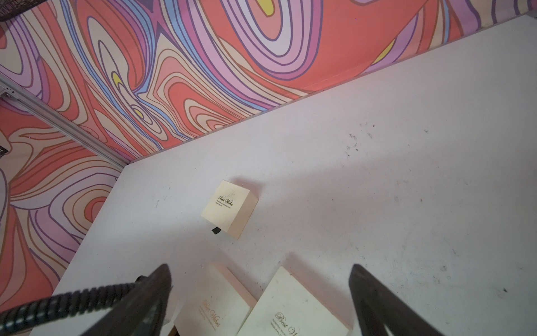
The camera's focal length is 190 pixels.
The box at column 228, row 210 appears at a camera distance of 34.2 cm.
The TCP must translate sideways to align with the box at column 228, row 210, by 5.9 cm to the left.
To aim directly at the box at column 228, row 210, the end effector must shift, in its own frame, down.
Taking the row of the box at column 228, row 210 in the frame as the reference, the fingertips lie below it.
